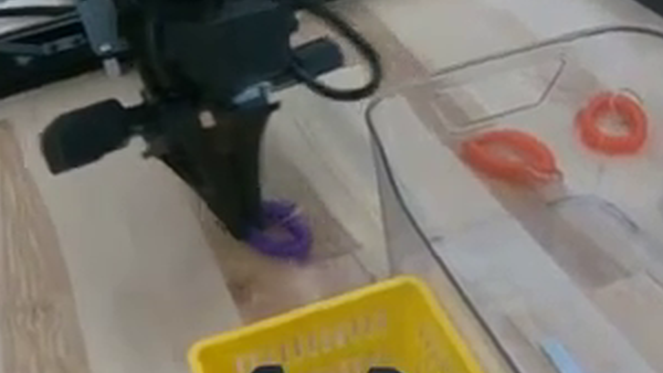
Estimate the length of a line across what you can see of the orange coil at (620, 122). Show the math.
True size ~ 4.4 cm
Endpoints: (575, 122), (646, 122)
Size in the image = 646 - 575 = 71 px
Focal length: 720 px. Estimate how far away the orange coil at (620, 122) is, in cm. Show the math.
Depth = focal length * true size / size in the image = 720 * 4.4 / 71 = 44.6 cm
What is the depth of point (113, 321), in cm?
41.2
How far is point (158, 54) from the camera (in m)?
0.37
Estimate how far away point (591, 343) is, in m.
0.36
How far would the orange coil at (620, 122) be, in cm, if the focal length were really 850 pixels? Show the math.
Depth = focal length * true size / size in the image = 850 * 4.4 / 71 = 52.7 cm
